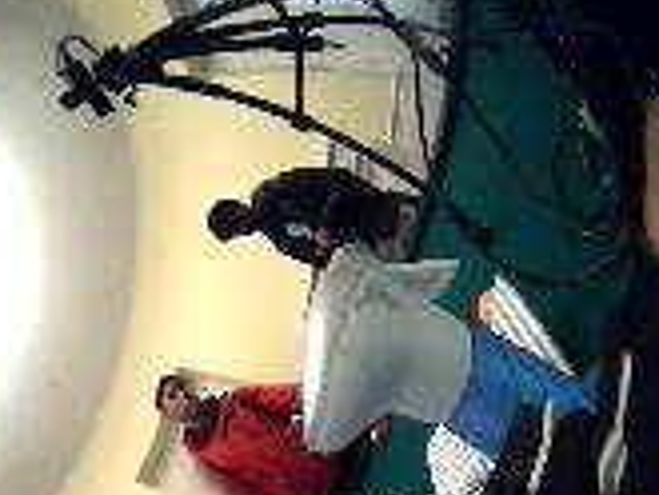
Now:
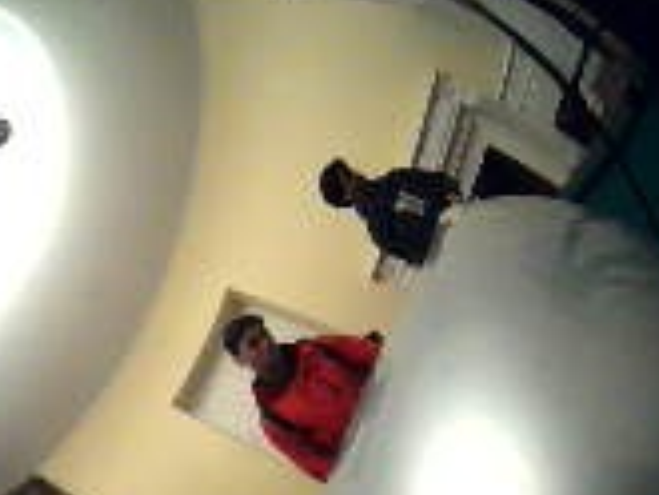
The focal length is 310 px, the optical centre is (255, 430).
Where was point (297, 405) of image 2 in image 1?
[222, 450]
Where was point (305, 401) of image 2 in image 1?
[228, 445]
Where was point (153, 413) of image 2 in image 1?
[118, 491]
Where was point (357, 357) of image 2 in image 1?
[274, 405]
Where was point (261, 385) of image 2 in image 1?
[189, 435]
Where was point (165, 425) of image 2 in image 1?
out of view
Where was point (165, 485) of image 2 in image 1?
out of view
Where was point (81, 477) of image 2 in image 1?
out of view
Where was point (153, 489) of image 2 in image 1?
out of view
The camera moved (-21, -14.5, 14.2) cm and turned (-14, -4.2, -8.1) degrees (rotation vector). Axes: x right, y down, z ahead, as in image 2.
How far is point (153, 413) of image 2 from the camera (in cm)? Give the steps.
In image 1: (118, 491)
Lens distortion: too large to triangulate
Estimated depth ≈ 311.9 cm
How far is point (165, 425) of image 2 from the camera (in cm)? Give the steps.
In image 1: out of view, so can't triangulate
Estimated depth ≈ 306.9 cm
